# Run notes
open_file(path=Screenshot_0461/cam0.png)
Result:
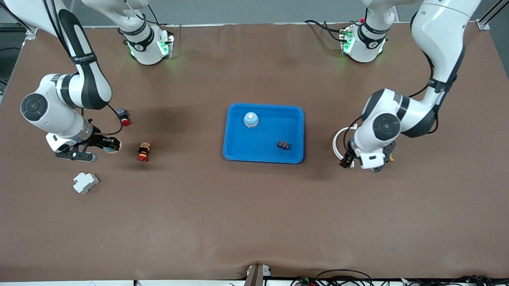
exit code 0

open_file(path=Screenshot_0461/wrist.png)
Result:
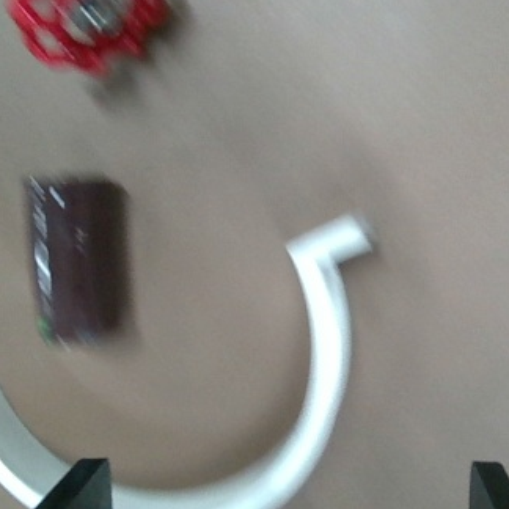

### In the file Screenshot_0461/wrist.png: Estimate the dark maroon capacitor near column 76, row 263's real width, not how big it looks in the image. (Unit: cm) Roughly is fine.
3 centimetres

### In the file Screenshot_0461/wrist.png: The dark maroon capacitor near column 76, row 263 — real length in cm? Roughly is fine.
6 centimetres

